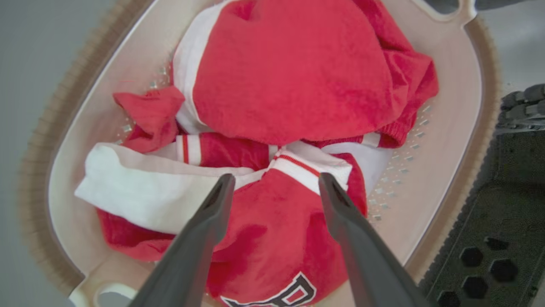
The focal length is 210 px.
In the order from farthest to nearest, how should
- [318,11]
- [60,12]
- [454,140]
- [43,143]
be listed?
[60,12] → [454,140] → [318,11] → [43,143]

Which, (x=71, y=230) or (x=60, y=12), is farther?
(x=60, y=12)

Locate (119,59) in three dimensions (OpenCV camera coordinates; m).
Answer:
(-0.091, -0.061, 0.118)

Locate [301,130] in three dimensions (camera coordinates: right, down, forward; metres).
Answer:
(0.020, -0.022, 0.143)

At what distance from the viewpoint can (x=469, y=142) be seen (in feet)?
0.472

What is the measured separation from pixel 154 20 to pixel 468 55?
0.223 metres

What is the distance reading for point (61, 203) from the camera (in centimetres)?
11.3

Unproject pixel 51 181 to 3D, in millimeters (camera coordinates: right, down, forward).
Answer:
(-123, 10, 109)

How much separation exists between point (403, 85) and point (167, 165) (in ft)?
0.571

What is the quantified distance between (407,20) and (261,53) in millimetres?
132

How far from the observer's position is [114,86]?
0.400ft

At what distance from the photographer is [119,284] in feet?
0.392

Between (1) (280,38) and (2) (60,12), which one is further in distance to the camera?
(2) (60,12)

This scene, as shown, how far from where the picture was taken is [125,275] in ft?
0.415

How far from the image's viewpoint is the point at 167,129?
0.135 m

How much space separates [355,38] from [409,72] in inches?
2.36

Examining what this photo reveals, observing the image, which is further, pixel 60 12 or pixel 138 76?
pixel 60 12

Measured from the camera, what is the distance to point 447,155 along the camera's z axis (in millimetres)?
155

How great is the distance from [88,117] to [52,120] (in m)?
0.017

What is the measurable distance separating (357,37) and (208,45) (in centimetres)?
9.6

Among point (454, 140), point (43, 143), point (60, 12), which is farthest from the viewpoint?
point (60, 12)

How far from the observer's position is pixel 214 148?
152 mm

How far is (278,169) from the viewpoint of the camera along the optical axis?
140mm
